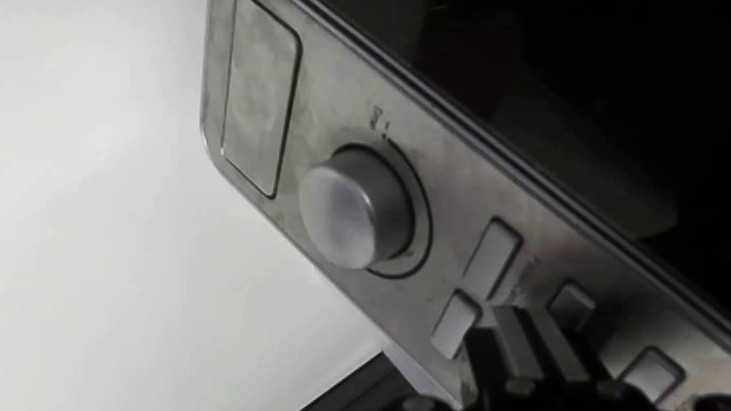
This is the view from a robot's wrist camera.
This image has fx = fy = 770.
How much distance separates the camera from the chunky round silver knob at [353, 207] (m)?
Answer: Around 0.198m.
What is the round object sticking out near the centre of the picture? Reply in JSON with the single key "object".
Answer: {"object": "knob"}
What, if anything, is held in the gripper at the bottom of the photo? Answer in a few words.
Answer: Nothing that can be seen.
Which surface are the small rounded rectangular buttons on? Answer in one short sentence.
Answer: The buttons are on the silver control panel.
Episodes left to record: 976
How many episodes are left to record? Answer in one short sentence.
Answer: There are 976 episodes left to record.
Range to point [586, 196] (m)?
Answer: Somewhere near 0.156m.
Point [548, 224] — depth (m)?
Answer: 0.166m or so.
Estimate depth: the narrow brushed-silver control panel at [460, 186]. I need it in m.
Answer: Approximately 0.182m.
